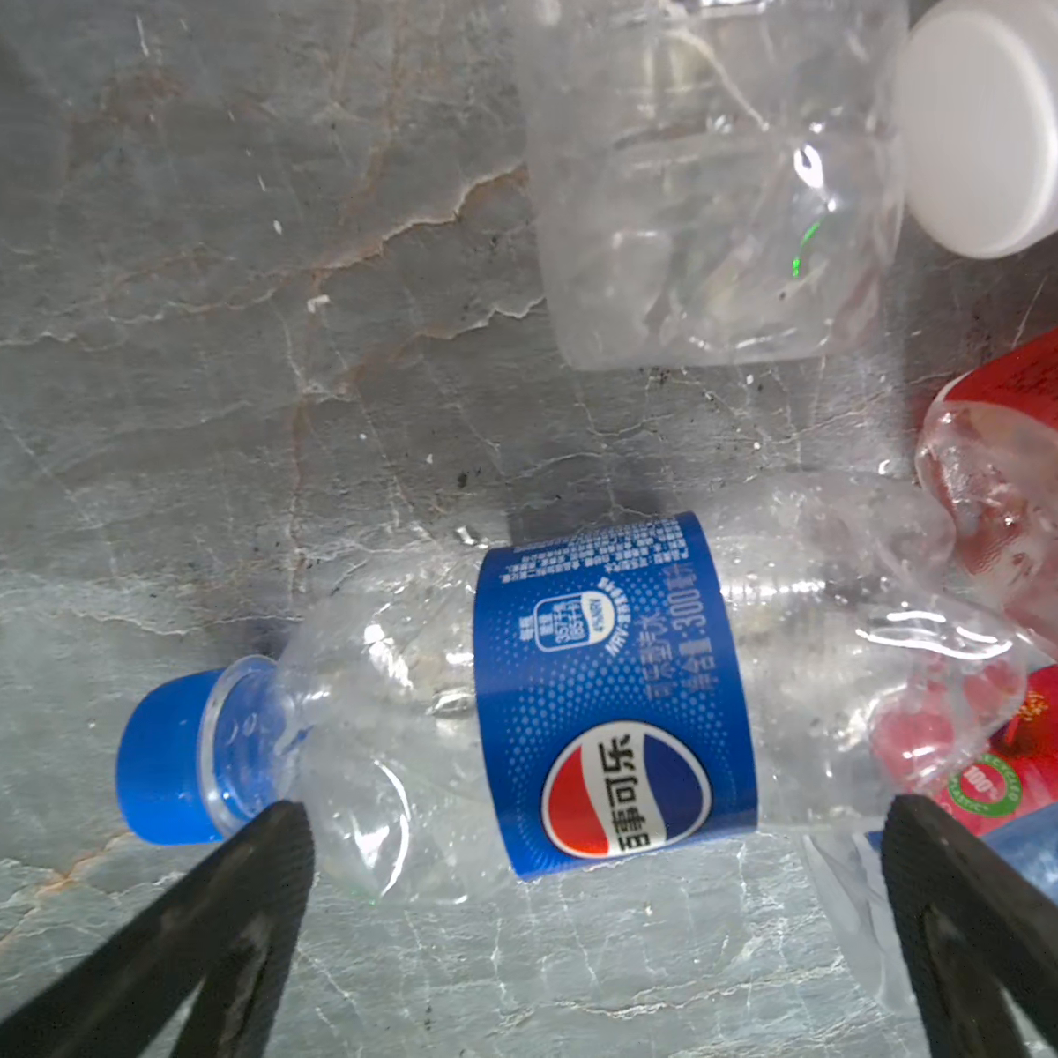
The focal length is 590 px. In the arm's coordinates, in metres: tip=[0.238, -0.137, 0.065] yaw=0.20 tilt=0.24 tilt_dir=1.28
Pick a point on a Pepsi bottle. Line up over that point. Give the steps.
Pepsi bottle: pixel (545, 707)
Spot straight below the gripper: (596, 843)
Error right in the picture ≈ -0.008 m
Error up in the picture ≈ 0.022 m
Picture right, in the arm's axes = (cos(yaw), sin(yaw)) = (cos(0.20), sin(0.20)) = (0.980, 0.199)
Picture up, in the arm's axes = (-sin(yaw), cos(yaw)) = (-0.199, 0.980)
Move = error right · picture right + error up · picture up = -0.008 · (0.980, 0.199) + 0.022 · (-0.199, 0.980) = (-0.012, 0.020) m
Target = tip + move = (0.238, -0.137) + (-0.012, 0.020) = (0.226, -0.117) m
Distance to move = √((-0.012)² + 0.020²) = 0.023 m
Lined up before moving (within 0.02 m)? 0.023 ≥ 0.02, so no
